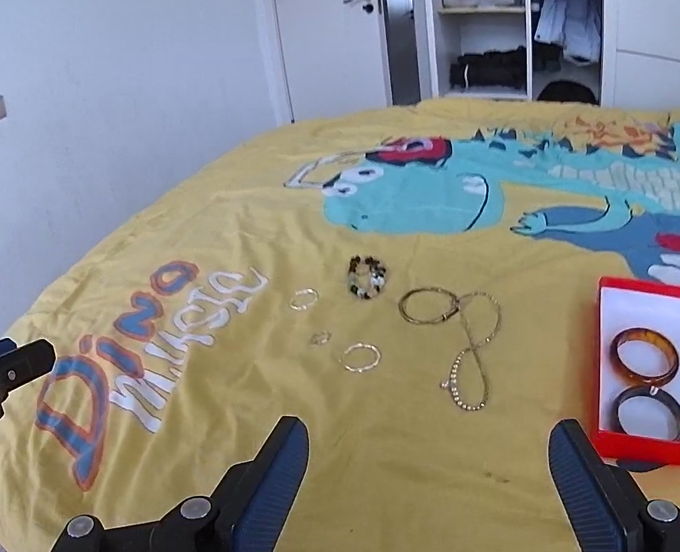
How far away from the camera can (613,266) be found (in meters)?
0.451

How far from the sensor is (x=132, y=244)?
0.838 metres

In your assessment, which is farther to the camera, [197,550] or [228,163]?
[228,163]

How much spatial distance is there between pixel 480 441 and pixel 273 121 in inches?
100.34

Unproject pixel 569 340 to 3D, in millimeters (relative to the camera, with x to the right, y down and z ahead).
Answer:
(229, 63, 381)

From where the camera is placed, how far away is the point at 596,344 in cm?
35.4

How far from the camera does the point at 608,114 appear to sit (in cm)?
101.0

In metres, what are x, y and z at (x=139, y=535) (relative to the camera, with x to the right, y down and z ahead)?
(-0.046, 0.052, 0.071)

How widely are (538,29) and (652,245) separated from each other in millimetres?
1276

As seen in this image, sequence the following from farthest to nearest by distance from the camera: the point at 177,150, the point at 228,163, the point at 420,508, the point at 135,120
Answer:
the point at 177,150 → the point at 135,120 → the point at 228,163 → the point at 420,508

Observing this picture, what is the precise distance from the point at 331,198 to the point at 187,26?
1695mm

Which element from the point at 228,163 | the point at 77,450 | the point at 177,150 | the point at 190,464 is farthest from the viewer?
the point at 177,150

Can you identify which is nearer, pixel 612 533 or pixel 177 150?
pixel 612 533

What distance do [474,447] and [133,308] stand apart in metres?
0.527

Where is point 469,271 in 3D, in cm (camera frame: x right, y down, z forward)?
(16.1, -0.7, 51.5)

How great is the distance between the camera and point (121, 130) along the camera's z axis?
1596mm

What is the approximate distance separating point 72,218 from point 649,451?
5.957ft

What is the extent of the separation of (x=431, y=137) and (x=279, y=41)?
1.805m

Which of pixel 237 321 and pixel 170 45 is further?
pixel 170 45

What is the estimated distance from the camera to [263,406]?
0.402 meters

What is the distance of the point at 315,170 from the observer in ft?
3.062

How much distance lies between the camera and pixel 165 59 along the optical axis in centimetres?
171.9

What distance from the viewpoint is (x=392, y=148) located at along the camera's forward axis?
96.5 centimetres
